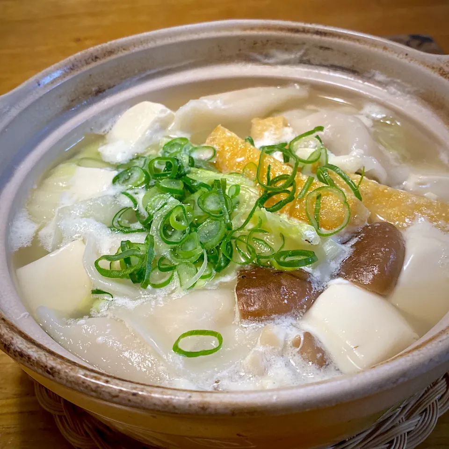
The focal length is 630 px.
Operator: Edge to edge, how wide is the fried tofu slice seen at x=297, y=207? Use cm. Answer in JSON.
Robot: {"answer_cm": 2}
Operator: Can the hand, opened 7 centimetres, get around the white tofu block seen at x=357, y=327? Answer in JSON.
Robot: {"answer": true}
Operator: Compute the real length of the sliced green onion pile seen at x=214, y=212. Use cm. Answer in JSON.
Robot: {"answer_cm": 12}
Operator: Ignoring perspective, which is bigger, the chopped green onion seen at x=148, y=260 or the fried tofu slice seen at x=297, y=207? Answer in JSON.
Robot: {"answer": "fried tofu slice"}
